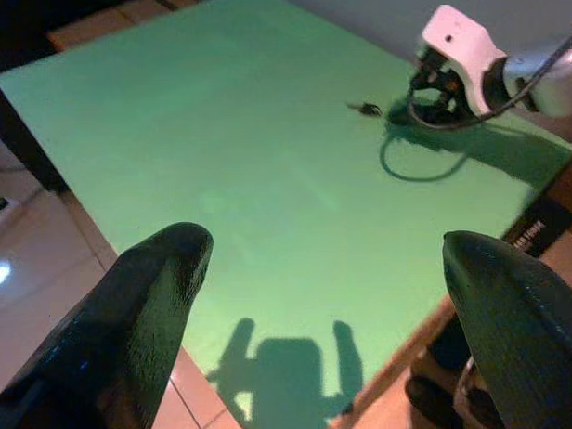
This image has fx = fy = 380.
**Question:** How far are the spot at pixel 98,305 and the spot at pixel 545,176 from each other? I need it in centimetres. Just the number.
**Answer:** 45.4

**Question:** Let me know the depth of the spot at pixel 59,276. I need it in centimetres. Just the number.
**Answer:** 91.2

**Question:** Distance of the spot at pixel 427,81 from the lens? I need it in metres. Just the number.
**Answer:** 0.355

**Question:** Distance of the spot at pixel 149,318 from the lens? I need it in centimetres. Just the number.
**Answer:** 6.7

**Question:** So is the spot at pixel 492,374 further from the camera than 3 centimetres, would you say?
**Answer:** yes

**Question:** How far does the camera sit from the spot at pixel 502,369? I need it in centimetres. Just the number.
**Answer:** 7.4

